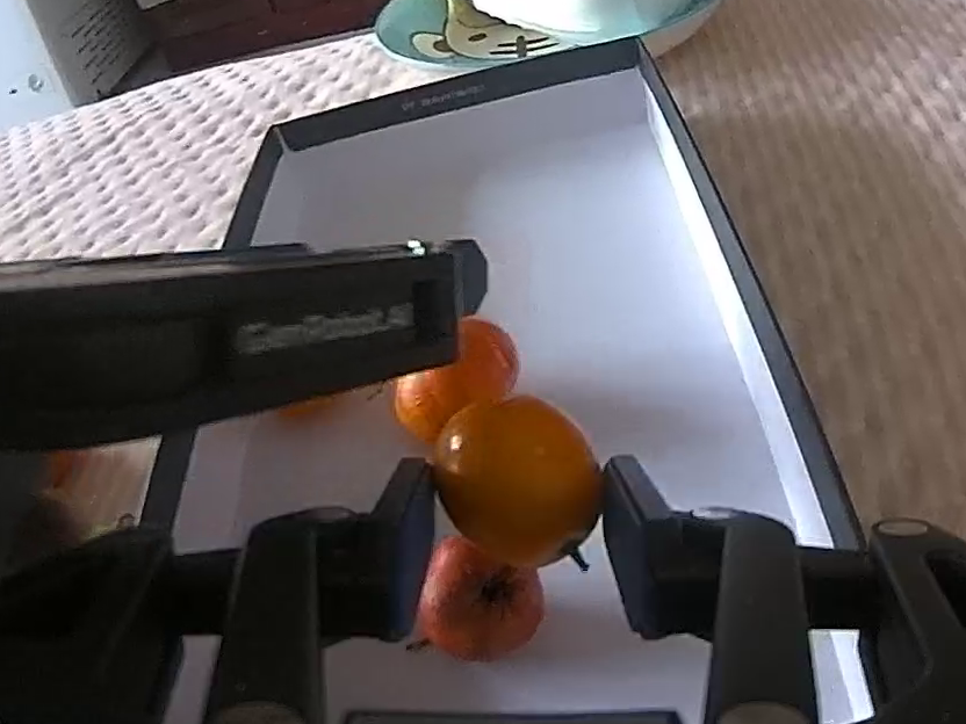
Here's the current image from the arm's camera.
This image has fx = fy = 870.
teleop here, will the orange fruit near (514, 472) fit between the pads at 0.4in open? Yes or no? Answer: No
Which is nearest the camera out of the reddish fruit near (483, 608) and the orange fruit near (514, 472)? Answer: The orange fruit
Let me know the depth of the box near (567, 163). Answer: 14.8in
